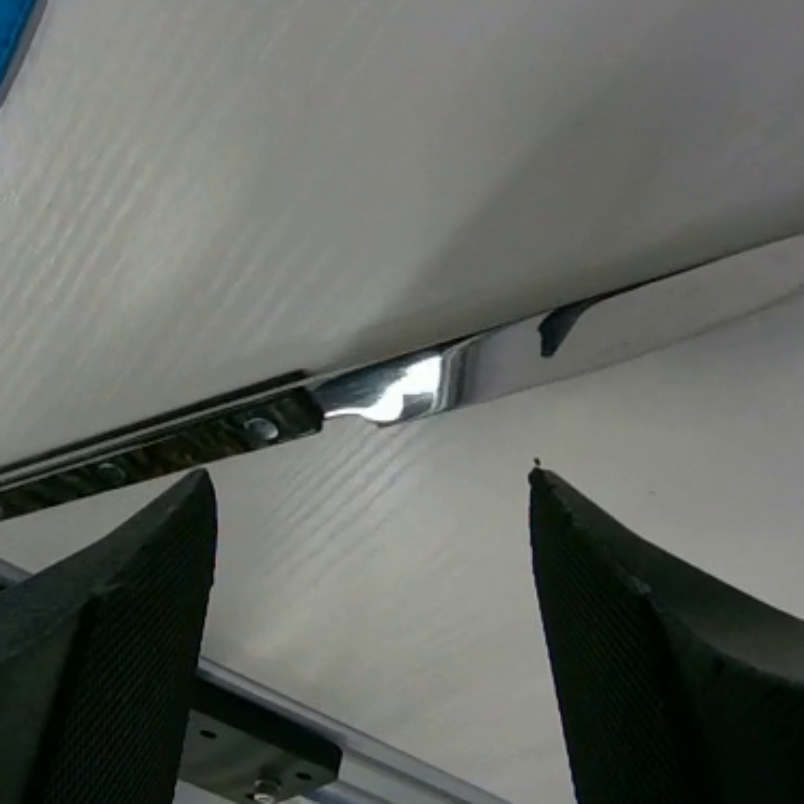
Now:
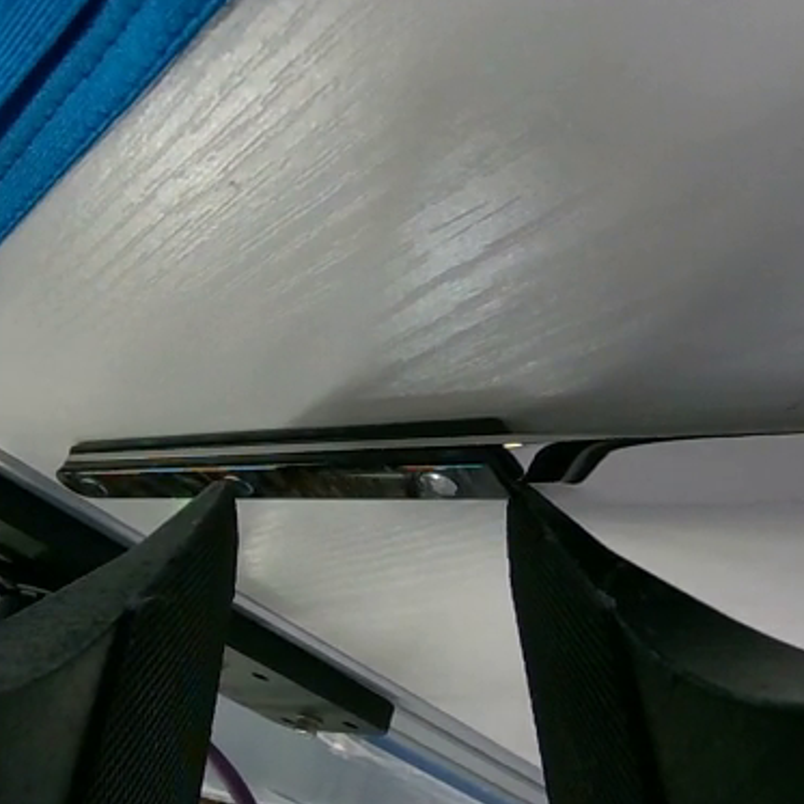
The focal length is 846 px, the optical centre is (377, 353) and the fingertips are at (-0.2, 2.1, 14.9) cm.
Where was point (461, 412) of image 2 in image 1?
[274, 370]
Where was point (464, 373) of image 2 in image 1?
[278, 334]
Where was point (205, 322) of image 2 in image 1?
[71, 348]
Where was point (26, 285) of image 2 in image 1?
out of view
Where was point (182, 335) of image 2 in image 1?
[56, 366]
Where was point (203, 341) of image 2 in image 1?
[74, 368]
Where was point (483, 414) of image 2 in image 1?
[291, 368]
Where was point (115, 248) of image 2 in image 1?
out of view
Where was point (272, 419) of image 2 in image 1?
[131, 414]
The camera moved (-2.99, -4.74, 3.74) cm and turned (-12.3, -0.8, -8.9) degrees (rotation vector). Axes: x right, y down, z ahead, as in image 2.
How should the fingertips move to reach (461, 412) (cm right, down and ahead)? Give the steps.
Same point in image 1: (274, 370)
Lens distortion: small
With the camera's turn undone = (274, 370) rotated by (12.3, 0.8, 8.9) degrees = (297, 171)
Shift in y = 171 - 412 = -241 px
Pixels from centre = 171 - 353 = -182 px
Depth = (focal length · move down - pixels from centre · move ahead) / shift = (846 · (-4.74) - (-182) · 3.74) / (-241) = (-4010.04 - (-680.68)) / (-241) = -3329.36 / (-241) = 13.8 cm
Right of the camera = (x - centre x) · depth / focal length = (461 - 377) · 13.8 / 846 = 1.4 cm
Down from the camera = (y - centre y) · depth / focal length = (412 - 353) · 13.8 / 846 = 1.0 cm
Offset = (right, down, depth) - fingertips = (1.4, 1.0, 13.8) - (-0.2, 2.1, 14.9) = (1.6, -1.1, -1.1) cm
Would the fingertips close on that exact spot? maybe
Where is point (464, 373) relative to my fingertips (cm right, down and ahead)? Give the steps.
Same point in image 1: (278, 334)
Lens distortion: small
With the camera's turn undone = (278, 334) rotated by (12.3, 0.8, 8.9) degrees = (306, 135)
Shift in y = 135 - 373 = -238 px
Pixels from centre = 135 - 353 = -218 px
Depth = (focal length · move down - pixels from centre · move ahead) / shift = (846 · (-4.74) - (-218) · 3.74) / (-238) = (-4010.04 - (-815.32)) / (-238) = -3194.72 / (-238) = 13.4 cm
Right of the camera = (x - centre x) · depth / focal length = (464 - 377) · 13.4 / 846 = 1.4 cm
Down from the camera = (y - centre y) · depth / focal length = (373 - 353) · 13.4 / 846 = 0.3 cm
Offset = (right, down, depth) - fingertips = (1.4, 0.3, 13.4) - (-0.2, 2.1, 14.9) = (1.6, -1.8, -1.5) cm
Would the fingertips close on that exact spot? no
